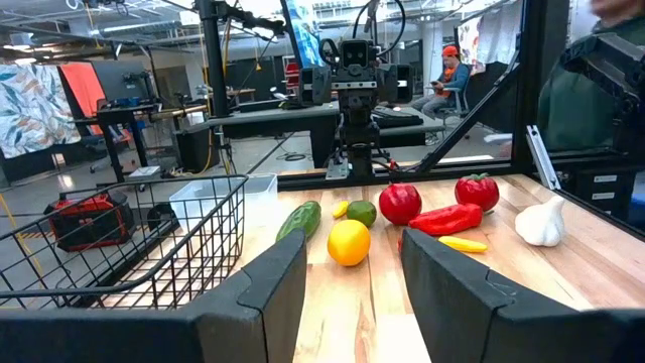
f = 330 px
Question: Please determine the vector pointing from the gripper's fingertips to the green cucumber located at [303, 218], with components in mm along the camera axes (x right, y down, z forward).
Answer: -45, 36, 426

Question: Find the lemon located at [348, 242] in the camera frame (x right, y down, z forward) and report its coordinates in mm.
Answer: 30, 75, 424

